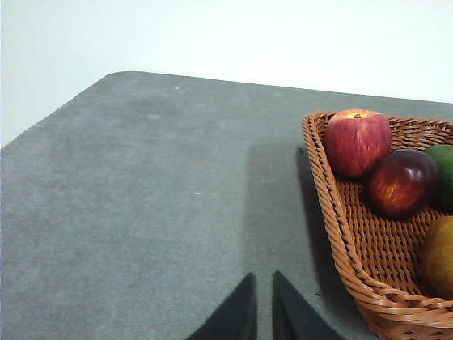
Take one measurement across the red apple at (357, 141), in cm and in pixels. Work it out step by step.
Actual size ≈ 7.0 cm
Opposite edges: (357, 109), (357, 177)
Size in pixels = 177 - 109 = 68 px
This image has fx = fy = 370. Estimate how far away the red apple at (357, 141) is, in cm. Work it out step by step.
Distance = focal length · actual size / size in pixels = 370 · 7.0 / 68 = 38.1 cm
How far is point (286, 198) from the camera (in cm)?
37.8
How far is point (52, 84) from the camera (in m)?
0.699
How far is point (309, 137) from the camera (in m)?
0.369
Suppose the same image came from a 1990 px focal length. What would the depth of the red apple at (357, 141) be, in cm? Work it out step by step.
Distance = focal length · actual size / size in pixels = 1990 · 7.0 / 68 = 204.9 cm
